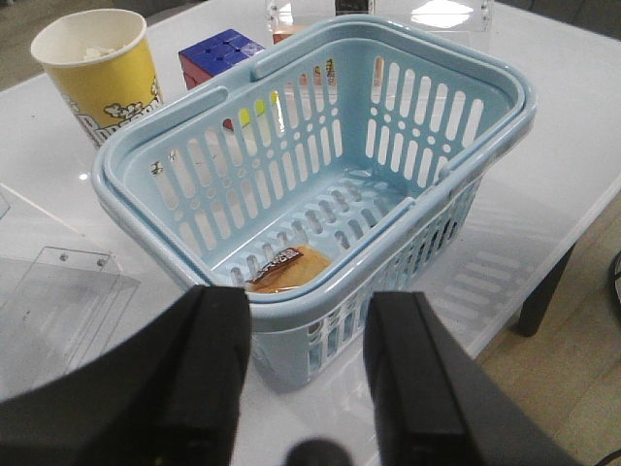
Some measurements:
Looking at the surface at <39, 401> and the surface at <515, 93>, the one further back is the surface at <515, 93>.
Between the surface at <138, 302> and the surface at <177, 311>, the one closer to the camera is the surface at <177, 311>.
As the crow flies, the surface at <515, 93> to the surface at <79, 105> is 43.3 centimeters.
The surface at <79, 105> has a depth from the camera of 51.4 centimeters.
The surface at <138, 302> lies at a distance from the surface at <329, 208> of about 22.8 centimeters.
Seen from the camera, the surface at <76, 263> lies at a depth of 52.9 centimeters.
